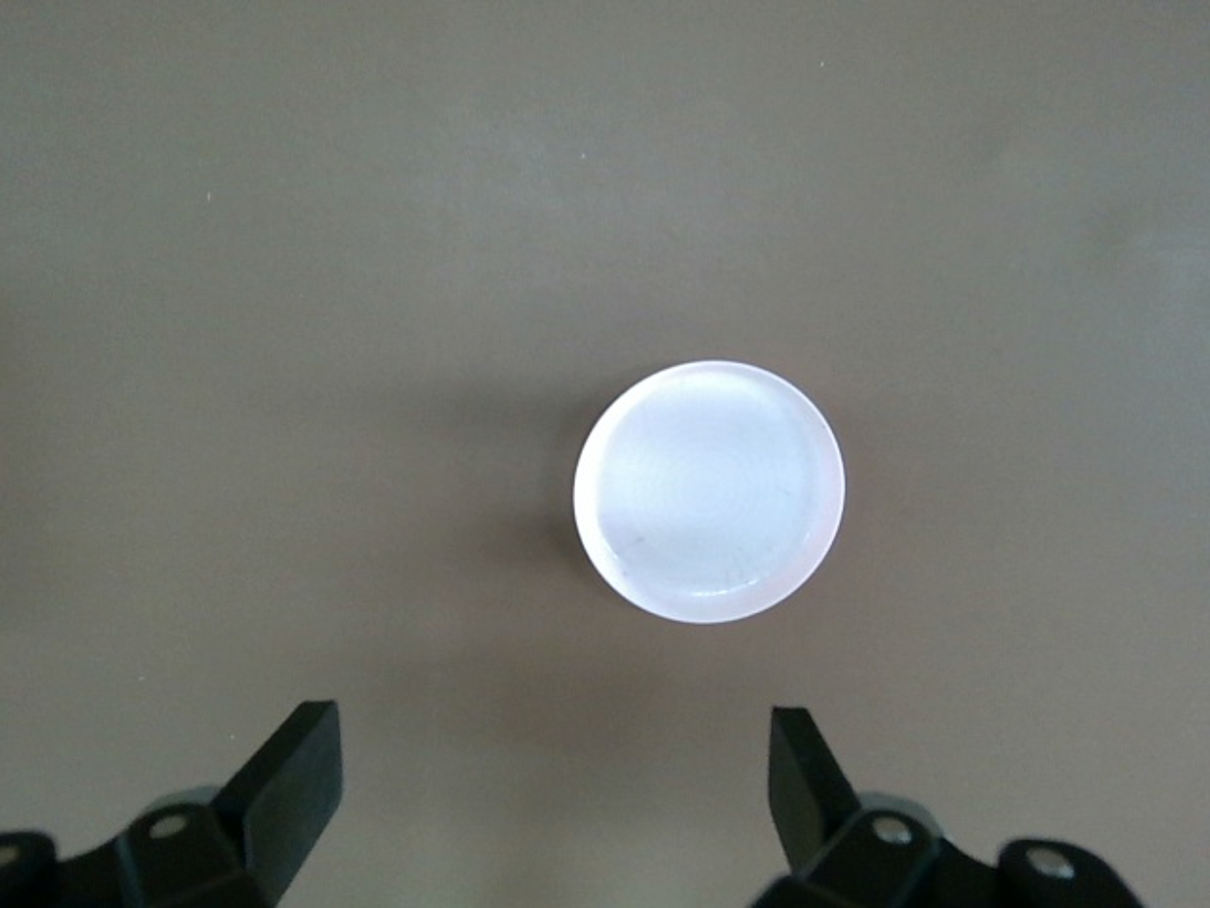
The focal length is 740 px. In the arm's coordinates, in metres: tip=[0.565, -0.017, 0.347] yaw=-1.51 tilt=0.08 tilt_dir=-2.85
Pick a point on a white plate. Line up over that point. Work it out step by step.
White plate: pixel (711, 471)
Going straight down, the gripper lands at: (579, 451)
Gap right in the picture ≈ 0.090 m
Gap up in the picture ≈ -0.018 m
Picture right, in the arm's axes = (cos(yaw), sin(yaw)) = (cos(-1.51), sin(-1.51)) = (0.061, -0.998)
Picture up, in the arm's axes = (-sin(yaw), cos(yaw)) = (0.998, 0.061)
Move = gap right * picture right + gap up * picture up = 0.090 * (0.061, -0.998) + (-0.018) * (0.998, 0.061) = (-0.012, -0.091) m
Goal = tip + move = (0.565, -0.017) + (-0.012, -0.091) = (0.553, -0.108) m
Distance to move = sqrt((-0.012)^2 + (-0.091)^2) = 0.092 m
Already lined up (within 0.02 m)? 0.092 >= 0.02, so no
